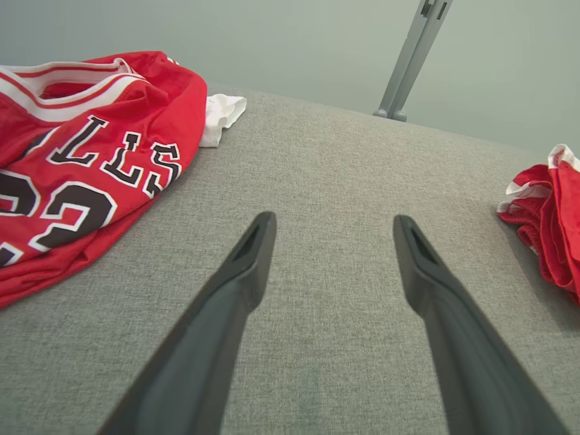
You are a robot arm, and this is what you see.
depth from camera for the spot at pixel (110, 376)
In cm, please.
15.6 cm.

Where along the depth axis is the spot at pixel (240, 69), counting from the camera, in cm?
64.7 cm.

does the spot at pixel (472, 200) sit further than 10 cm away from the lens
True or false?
True.

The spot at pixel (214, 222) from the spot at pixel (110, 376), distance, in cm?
10.6 cm.

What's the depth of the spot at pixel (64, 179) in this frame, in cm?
19.2 cm.

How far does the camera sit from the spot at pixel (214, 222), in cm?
22.1 cm.

